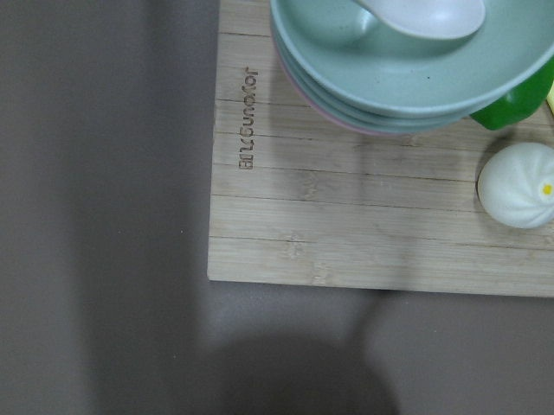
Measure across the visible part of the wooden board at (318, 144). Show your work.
Actual size: about 20.6 cm
Edge pixels: (213, 139), (494, 153)
Apparent size = sqrt((494 - 213)^2 + (153 - 139)^2) = 281 px
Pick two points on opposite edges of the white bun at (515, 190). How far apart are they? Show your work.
Actual size: about 5.8 cm
Edge pixels: (515, 143), (515, 227)
Apparent size = 227 - 143 = 84 px
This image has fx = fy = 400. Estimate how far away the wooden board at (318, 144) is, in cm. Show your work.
Depth = focal length * actual size / apparent size = 400 * 20.6 / 281 = 29.3 cm
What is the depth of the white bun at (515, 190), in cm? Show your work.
Depth = focal length * actual size / apparent size = 400 * 5.8 / 84 = 27.6 cm
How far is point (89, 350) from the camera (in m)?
0.318
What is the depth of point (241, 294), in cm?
31.7
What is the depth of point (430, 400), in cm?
33.4
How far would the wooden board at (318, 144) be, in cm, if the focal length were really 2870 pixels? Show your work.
Depth = focal length * actual size / apparent size = 2870 * 20.6 / 281 = 210.4 cm
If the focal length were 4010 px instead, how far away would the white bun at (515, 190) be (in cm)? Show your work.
Depth = focal length * actual size / apparent size = 4010 * 5.8 / 84 = 276.9 cm
